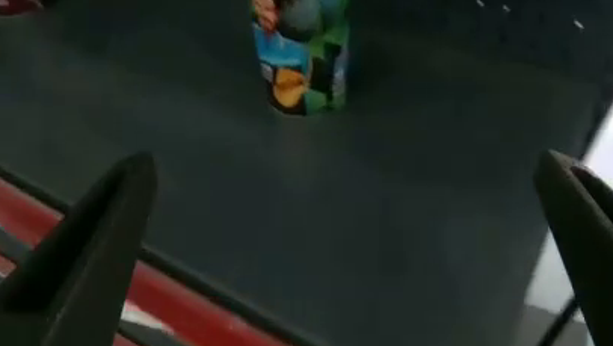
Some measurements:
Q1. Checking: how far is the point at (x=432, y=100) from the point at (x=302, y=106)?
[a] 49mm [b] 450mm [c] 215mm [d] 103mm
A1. [d] 103mm

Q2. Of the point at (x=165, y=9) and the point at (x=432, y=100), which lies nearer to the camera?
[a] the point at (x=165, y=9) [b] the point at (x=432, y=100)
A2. [b] the point at (x=432, y=100)

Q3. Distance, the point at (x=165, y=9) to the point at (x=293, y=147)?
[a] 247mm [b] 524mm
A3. [a] 247mm

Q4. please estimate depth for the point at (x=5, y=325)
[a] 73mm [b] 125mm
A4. [a] 73mm

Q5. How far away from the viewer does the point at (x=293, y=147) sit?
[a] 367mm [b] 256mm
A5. [a] 367mm

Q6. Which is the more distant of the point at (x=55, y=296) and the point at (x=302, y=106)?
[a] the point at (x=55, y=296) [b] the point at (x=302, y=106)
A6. [b] the point at (x=302, y=106)

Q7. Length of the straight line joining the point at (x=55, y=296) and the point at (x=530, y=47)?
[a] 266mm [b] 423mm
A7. [b] 423mm

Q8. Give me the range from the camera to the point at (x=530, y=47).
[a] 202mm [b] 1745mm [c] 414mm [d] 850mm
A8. [c] 414mm

